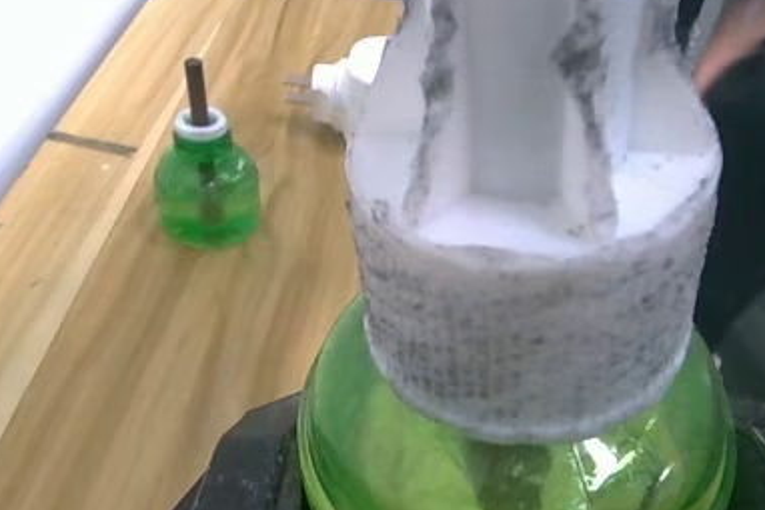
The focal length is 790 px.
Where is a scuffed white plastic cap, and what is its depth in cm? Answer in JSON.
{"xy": [583, 259], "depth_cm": 5.2}
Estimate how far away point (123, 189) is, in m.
0.357
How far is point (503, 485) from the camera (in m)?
0.064
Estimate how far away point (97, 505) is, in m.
0.253
